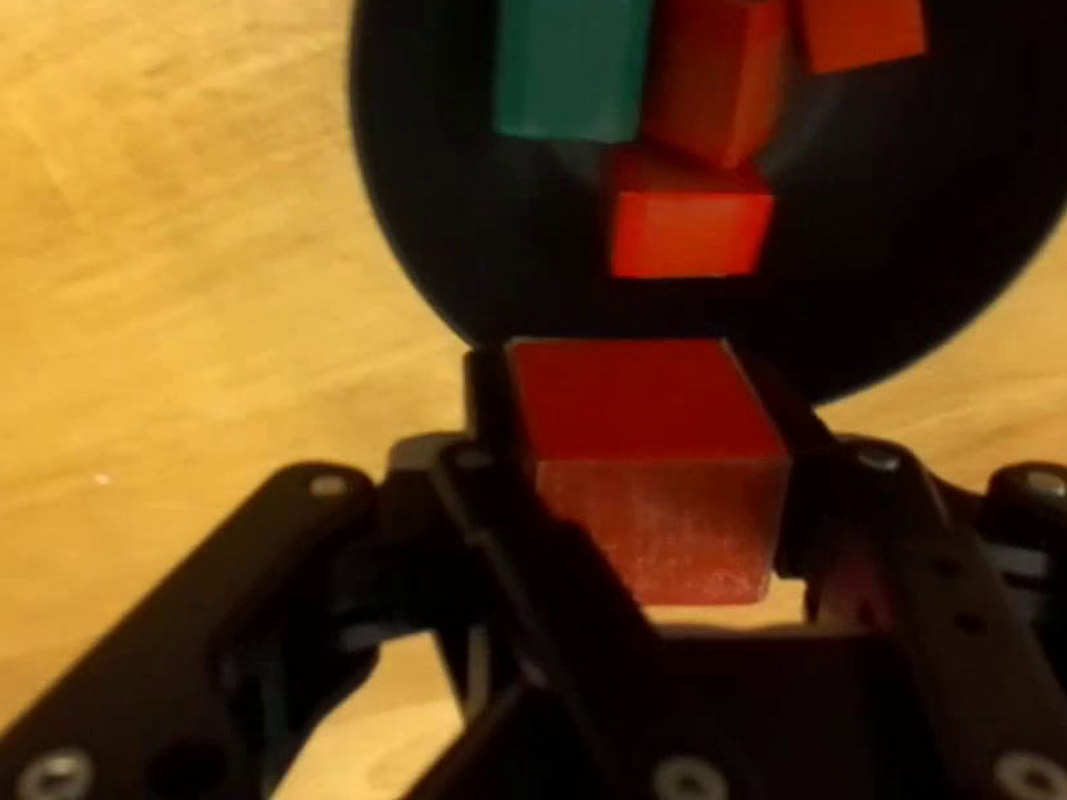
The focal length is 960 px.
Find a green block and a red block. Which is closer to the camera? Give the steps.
Green block: at (573, 29), depth ≈ 23.8 cm
Red block: at (654, 446), depth ≈ 13.4 cm
Compare the depths: 13.4 < 23.8
Answer: red block
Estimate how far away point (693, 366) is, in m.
0.155
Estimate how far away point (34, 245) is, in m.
0.311
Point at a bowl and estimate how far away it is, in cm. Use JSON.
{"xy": [926, 157], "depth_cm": 25.8}
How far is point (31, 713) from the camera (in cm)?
8.2
